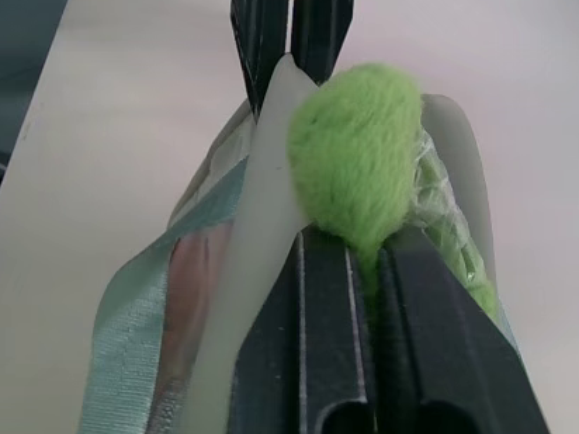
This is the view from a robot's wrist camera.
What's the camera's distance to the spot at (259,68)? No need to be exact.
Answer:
0.15 metres
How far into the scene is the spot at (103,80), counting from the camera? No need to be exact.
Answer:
0.30 metres
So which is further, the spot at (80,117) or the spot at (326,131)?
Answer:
the spot at (80,117)
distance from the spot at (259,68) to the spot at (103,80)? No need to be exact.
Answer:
0.18 metres
